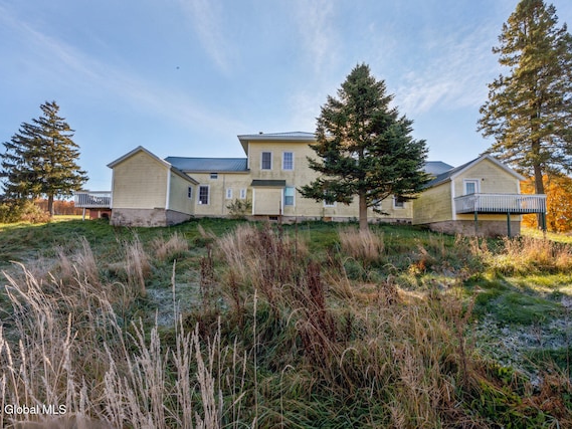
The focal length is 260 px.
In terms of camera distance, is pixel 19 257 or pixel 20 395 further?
pixel 19 257

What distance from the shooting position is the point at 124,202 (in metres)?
15.5

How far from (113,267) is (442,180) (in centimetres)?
1694

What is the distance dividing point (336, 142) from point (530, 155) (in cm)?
1407

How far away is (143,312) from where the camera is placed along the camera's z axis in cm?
334

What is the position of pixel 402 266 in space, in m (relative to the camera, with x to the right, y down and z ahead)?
(2.46, 1.10, 5.57)

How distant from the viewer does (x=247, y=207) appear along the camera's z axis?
60.2 feet

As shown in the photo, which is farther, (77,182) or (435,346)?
(77,182)

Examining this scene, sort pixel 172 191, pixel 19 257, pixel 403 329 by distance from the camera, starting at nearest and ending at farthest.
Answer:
pixel 403 329 → pixel 19 257 → pixel 172 191

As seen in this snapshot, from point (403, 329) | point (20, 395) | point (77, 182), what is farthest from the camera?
point (77, 182)

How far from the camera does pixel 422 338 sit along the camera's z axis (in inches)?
92.0

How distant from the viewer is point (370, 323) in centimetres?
249

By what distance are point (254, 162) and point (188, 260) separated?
45.5ft

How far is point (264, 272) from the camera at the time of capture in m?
3.64

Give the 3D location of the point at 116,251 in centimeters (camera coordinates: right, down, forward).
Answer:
(-430, 94, 668)

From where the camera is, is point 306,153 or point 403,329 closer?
point 403,329

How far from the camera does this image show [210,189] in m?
19.0

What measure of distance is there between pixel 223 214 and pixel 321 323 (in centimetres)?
1703

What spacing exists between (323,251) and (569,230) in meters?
24.0

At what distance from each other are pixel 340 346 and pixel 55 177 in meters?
28.4

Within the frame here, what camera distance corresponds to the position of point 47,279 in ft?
13.4

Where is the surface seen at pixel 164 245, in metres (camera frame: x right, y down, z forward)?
(-3.14, 0.80, 6.81)

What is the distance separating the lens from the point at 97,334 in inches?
107
